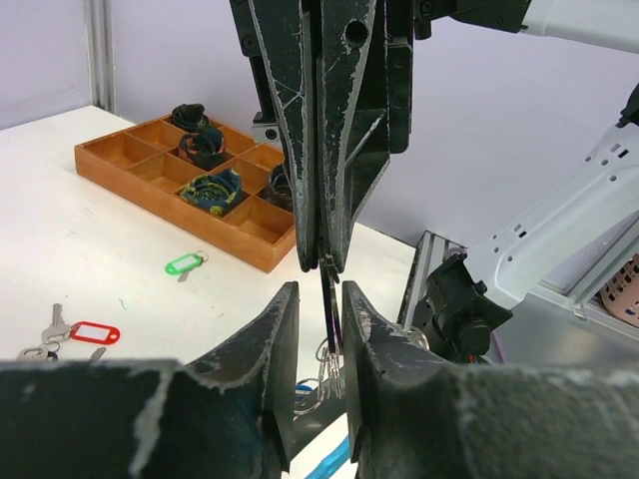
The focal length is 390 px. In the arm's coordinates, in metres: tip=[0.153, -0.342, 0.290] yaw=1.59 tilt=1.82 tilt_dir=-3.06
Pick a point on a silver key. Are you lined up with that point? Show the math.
Silver key: pixel (58, 331)
Going straight down, the gripper lands at: (319, 289)
Offset right in the image ≈ -0.209 m
Offset up in the image ≈ 0.158 m, ignoring height (the point only appears below the landing spot because of the viewpoint)
Image right, in the arm's axes = (cos(yaw), sin(yaw)) = (cos(1.59), sin(1.59)) = (-0.019, 1.000)
Image up, in the arm's axes = (-sin(yaw), cos(yaw)) = (-1.000, -0.019)
Move = offset right × image right + offset up × image up = -0.209 × (-0.019, 1.000) + 0.158 × (-1.000, -0.019) = (-0.154, -0.212) m
New position = tip + move = (0.153, -0.342) + (-0.154, -0.212) = (-0.001, -0.554) m
Distance to move = √((-0.154)² + (-0.212)²) = 0.262 m
Lined up (within 0.02 m)? 0.262 ≥ 0.02, so no
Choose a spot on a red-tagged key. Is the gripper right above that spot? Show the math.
Red-tagged key: pixel (87, 331)
Going straight down, the gripper lands at: (319, 289)
Offset right in the image ≈ -0.184 m
Offset up in the image ≈ 0.165 m, ignoring height (the point only appears below the landing spot because of the viewpoint)
Image right, in the arm's axes = (cos(yaw), sin(yaw)) = (cos(1.59), sin(1.59)) = (-0.019, 1.000)
Image up, in the arm's axes = (-sin(yaw), cos(yaw)) = (-1.000, -0.019)
Move = offset right × image right + offset up × image up = -0.184 × (-0.019, 1.000) + 0.165 × (-1.000, -0.019) = (-0.162, -0.187) m
New position = tip + move = (0.153, -0.342) + (-0.162, -0.187) = (-0.009, -0.529) m
Distance to move = √((-0.162)² + (-0.187)²) = 0.247 m
Lined up (within 0.02 m)? 0.247 ≥ 0.02, so no
